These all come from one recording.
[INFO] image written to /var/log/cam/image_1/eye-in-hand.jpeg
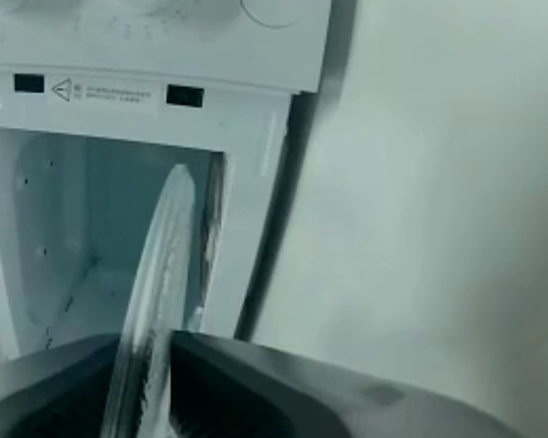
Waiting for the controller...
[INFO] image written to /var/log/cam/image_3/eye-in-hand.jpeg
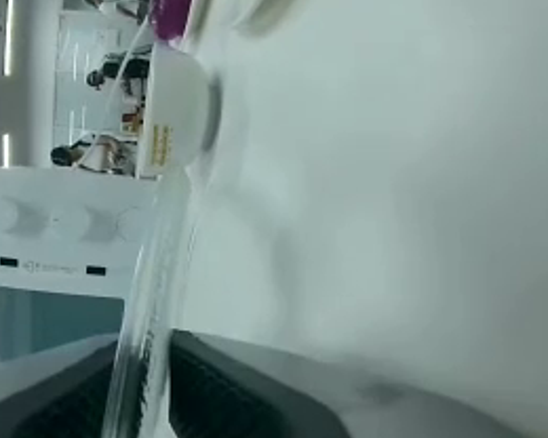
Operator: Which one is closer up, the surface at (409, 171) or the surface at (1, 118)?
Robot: surface at (409, 171)
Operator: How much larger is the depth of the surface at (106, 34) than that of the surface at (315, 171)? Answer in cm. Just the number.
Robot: 401.5
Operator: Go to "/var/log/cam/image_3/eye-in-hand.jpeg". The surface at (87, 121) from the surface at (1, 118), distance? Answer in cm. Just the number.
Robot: 163.2
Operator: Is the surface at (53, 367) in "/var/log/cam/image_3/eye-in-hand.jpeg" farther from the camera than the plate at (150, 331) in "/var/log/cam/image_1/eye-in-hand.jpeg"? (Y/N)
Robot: N
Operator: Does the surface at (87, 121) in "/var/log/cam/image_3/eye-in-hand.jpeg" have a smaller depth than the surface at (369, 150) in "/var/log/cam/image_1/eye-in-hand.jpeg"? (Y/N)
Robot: N
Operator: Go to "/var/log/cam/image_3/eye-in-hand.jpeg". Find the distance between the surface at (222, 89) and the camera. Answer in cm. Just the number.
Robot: 20.0
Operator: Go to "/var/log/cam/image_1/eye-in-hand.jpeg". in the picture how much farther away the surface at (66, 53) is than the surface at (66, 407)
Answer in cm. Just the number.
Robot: 6.0
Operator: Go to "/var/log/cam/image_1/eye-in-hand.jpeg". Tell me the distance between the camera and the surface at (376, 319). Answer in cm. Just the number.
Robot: 13.6
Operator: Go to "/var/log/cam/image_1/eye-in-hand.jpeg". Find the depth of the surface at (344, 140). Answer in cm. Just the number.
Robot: 17.2
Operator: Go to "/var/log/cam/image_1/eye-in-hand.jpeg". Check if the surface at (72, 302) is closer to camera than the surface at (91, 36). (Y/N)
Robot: N
